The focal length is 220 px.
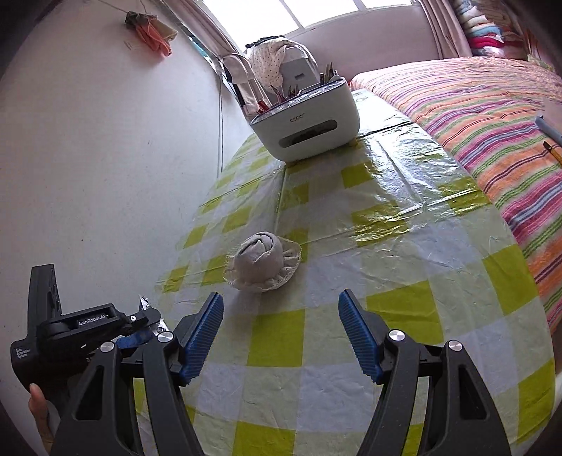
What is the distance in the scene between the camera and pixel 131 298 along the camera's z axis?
49.8 centimetres

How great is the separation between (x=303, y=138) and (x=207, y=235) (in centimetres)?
25.7

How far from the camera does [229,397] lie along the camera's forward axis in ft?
0.518

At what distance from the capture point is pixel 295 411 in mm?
127

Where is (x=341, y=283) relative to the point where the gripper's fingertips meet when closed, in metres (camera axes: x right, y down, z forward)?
(0.054, 0.005, 0.062)

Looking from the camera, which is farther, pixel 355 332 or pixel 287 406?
pixel 287 406

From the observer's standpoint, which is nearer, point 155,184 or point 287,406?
point 287,406

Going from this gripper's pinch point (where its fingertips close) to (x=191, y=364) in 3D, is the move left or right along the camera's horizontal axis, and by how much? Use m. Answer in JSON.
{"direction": "left", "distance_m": 0.037}

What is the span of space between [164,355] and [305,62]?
208.6 centimetres

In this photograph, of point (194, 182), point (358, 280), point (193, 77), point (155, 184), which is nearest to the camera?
point (358, 280)

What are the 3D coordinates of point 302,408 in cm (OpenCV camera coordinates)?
(1.6, 12.9, 12.6)

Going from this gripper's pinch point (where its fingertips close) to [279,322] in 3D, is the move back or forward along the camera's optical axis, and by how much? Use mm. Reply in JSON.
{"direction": "forward", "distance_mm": 66}

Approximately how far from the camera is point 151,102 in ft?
2.171

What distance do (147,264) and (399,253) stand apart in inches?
26.02

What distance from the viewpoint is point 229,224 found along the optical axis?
1.268 feet

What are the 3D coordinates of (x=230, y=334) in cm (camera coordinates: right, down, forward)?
(-5.5, 10.4, 21.2)

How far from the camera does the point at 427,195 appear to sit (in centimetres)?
20.1

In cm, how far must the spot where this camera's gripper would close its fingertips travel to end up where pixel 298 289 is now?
8.6

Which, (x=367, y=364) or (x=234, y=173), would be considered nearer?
(x=367, y=364)

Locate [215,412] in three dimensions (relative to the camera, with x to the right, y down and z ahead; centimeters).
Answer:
(-6.3, 16.6, 15.0)

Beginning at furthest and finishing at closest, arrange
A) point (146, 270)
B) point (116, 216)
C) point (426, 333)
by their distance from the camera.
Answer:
1. point (146, 270)
2. point (116, 216)
3. point (426, 333)

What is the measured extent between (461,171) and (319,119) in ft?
0.780

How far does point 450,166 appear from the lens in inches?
8.14

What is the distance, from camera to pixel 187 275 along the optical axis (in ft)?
1.116

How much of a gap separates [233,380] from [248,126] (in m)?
1.543

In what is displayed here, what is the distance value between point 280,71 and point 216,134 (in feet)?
3.429

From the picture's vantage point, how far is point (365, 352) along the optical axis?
7.5cm
